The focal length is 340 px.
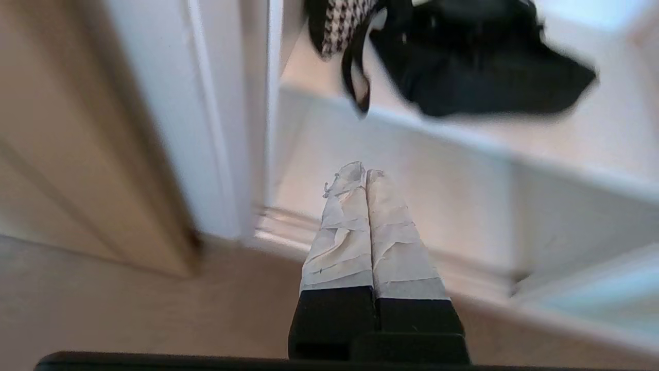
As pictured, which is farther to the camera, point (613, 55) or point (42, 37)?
point (613, 55)

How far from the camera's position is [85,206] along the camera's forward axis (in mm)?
516

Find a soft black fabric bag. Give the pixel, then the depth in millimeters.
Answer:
[489,67], 466 millimeters

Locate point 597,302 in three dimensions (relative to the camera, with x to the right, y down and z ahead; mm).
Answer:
(625, 261, 778)

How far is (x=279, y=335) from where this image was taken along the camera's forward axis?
0.840 meters

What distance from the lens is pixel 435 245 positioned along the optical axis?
0.965m

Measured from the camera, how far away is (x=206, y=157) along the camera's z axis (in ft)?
1.772

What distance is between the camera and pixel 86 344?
0.748 m

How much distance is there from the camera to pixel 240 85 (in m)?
0.413

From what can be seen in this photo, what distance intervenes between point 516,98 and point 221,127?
0.439 metres

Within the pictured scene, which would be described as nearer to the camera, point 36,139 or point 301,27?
point 36,139

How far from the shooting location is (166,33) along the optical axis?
1.135 feet

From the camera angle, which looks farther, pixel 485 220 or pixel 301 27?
pixel 485 220

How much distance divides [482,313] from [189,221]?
84.6 cm

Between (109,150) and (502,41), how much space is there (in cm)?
61.1

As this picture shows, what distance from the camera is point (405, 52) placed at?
523mm

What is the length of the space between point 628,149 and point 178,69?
75.2 centimetres

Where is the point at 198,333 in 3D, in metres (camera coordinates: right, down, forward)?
(-0.320, 0.346, 0.806)
